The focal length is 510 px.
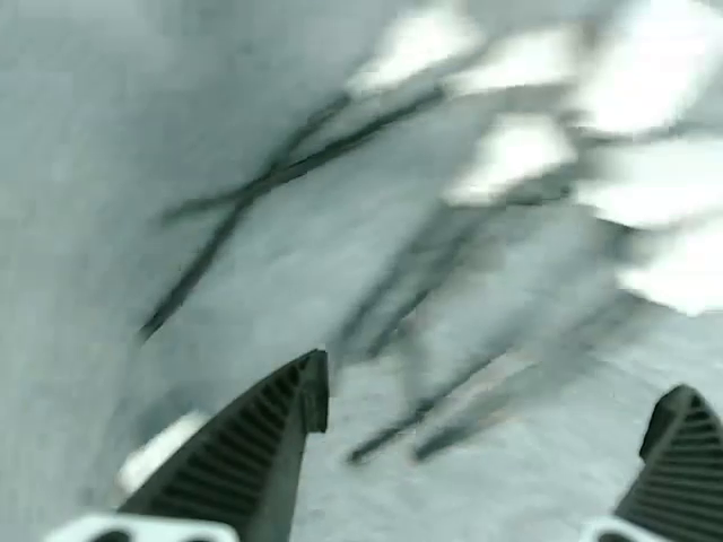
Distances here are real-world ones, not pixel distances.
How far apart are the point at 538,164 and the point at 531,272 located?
0.045 metres

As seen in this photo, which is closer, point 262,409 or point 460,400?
point 262,409

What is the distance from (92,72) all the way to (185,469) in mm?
196

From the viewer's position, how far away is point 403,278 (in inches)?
8.37

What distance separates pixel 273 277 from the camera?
21.4 centimetres

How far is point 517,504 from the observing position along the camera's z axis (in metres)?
0.211

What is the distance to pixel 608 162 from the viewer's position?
7.94 inches

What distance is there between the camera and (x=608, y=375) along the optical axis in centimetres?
21.0

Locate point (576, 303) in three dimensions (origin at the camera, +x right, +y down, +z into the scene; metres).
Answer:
(0.084, 0.013, 0.211)

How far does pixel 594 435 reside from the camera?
21.0cm

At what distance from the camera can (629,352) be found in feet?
0.691

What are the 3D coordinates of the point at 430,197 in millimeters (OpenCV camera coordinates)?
(24, -31, 213)

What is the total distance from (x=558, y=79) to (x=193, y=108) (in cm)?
15.3

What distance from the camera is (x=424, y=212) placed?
213mm

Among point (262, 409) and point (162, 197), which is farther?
point (162, 197)

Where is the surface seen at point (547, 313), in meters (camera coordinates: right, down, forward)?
(0.072, 0.017, 0.211)

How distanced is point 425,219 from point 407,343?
0.053 metres

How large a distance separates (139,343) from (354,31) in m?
0.159

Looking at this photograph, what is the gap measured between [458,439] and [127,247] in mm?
160

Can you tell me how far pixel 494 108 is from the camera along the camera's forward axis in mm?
213

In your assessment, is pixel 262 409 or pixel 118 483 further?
pixel 118 483
